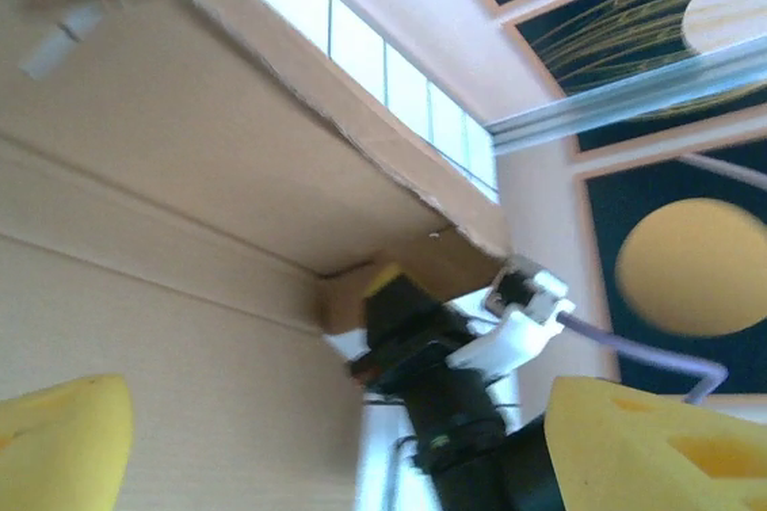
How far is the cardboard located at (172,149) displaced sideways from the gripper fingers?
Left 0.083 m
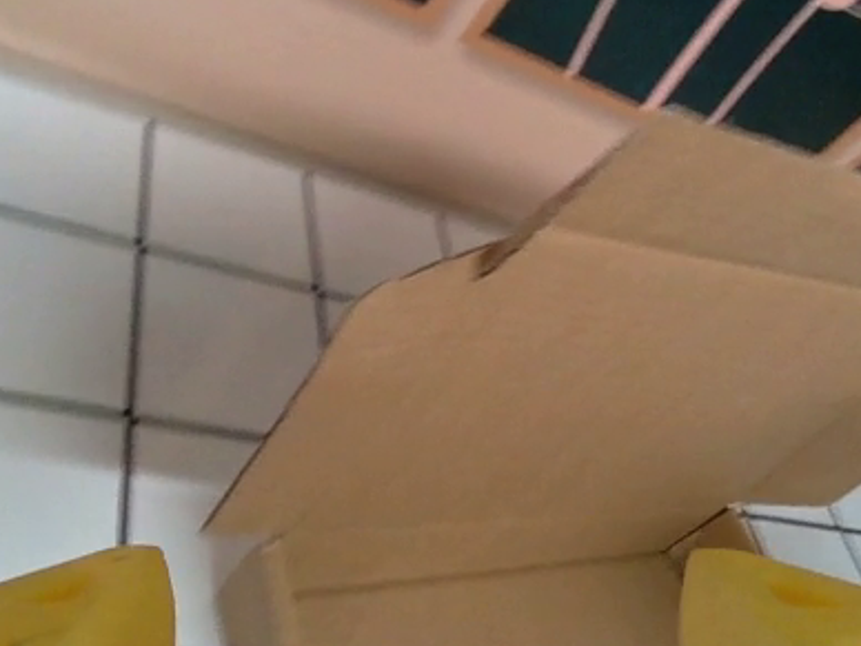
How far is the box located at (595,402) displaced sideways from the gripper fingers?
Right 0.064 m
